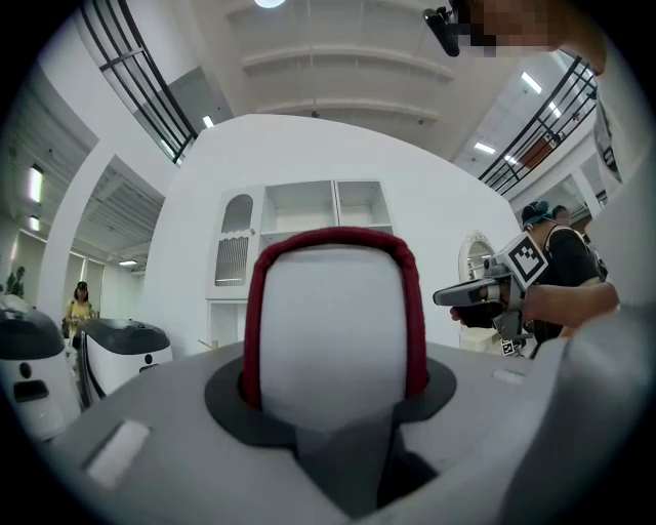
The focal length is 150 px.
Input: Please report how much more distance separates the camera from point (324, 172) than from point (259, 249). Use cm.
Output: 41.7 cm
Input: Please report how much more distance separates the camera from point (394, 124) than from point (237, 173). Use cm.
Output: 104.1 cm
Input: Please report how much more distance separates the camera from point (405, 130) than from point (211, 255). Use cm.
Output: 154.1 cm
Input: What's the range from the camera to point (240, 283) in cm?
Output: 66.1 cm
